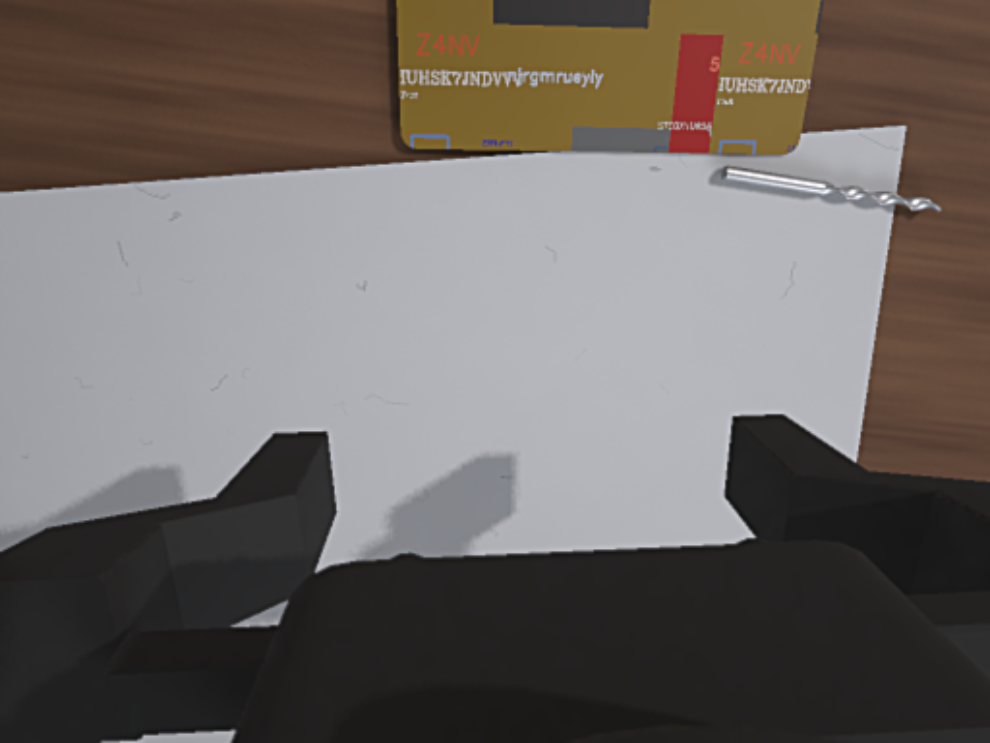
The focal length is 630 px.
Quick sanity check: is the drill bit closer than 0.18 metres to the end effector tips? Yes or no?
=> yes
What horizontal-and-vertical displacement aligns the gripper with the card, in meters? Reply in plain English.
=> 0.018 metres to the right and 0.068 metres up in the gripper's own frame.
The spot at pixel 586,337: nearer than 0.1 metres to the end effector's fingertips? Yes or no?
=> yes
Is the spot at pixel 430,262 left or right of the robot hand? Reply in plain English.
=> Left!
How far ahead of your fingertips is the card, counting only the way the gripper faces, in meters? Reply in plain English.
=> 0.041 metres along the approach axis.
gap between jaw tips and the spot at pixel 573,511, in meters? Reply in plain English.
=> roughly 0.061 metres
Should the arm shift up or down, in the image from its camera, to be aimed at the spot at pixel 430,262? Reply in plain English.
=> Shift up.
